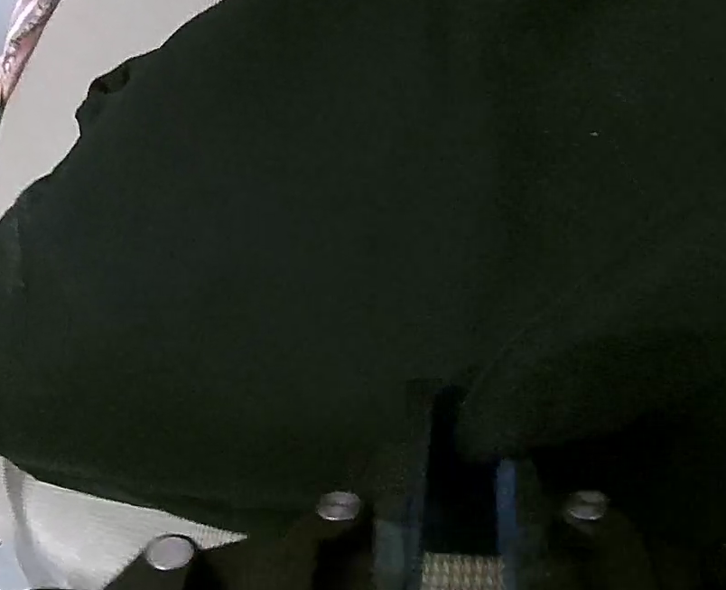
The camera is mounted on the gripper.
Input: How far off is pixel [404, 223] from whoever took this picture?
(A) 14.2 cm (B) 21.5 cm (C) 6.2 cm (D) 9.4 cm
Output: A
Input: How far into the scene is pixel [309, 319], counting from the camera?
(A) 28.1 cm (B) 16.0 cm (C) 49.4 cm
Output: B
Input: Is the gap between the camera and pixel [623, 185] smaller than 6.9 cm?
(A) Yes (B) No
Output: B
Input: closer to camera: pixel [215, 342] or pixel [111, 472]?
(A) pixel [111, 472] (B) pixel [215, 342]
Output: B
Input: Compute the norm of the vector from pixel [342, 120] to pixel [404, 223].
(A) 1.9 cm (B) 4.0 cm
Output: B
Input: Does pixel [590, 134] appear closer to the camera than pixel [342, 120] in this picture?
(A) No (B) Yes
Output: B
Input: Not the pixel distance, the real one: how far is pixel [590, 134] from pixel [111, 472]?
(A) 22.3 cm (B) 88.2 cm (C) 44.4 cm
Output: A
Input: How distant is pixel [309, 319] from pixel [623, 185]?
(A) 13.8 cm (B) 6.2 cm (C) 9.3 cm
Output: C
